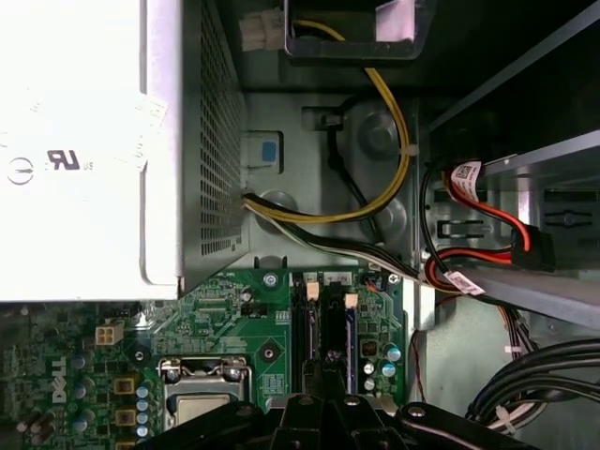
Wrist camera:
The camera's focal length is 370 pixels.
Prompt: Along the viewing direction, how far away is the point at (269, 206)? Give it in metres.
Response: 0.202

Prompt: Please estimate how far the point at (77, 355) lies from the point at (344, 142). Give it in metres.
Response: 0.204

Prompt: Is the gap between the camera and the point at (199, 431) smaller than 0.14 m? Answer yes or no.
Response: Yes.

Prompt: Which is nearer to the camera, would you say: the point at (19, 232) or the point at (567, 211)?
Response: point at (19, 232)

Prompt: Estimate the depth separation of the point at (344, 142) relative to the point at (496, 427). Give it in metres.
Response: 0.063

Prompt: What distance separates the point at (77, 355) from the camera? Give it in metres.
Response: 0.214

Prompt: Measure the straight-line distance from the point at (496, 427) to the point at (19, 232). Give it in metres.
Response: 0.198

